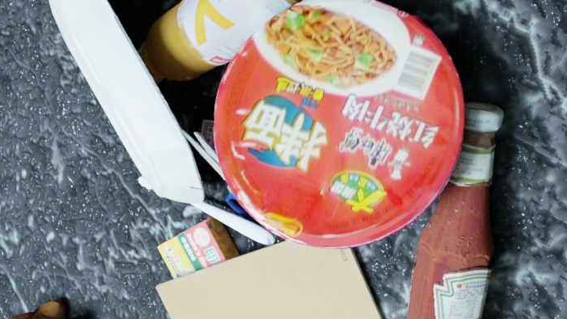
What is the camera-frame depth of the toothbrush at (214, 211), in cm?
75.2
